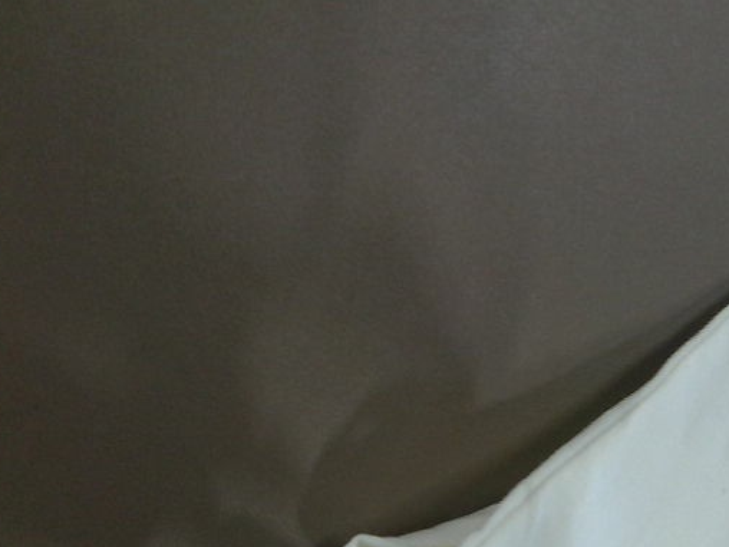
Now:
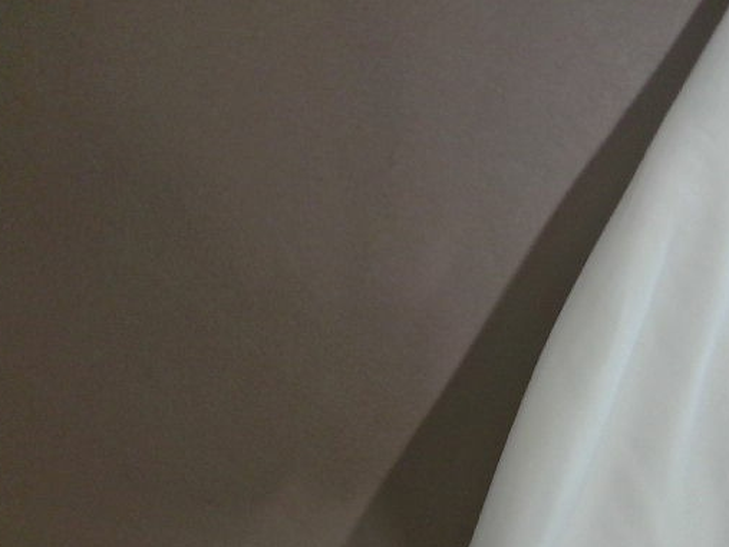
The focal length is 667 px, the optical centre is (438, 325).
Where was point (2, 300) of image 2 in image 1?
out of view
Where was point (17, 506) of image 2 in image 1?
out of view
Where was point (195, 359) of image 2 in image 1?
out of view
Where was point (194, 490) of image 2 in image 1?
out of view
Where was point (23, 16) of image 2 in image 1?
out of view
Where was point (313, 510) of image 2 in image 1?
out of view
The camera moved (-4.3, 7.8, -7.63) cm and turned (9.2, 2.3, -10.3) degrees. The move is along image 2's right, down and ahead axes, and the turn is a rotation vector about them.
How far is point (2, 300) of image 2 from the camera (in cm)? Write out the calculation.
In image 1: out of view, so can't triangulate
Depth by eye ~ 16.6 cm
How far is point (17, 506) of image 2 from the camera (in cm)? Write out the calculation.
In image 1: out of view, so can't triangulate
Depth by eye ~ 17.1 cm
